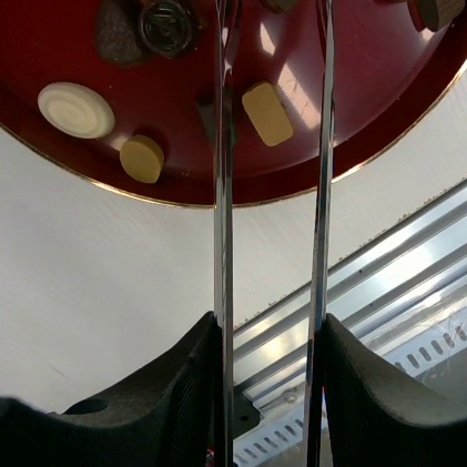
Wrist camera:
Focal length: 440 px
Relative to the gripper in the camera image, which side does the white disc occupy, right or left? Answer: left
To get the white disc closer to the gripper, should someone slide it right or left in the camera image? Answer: right
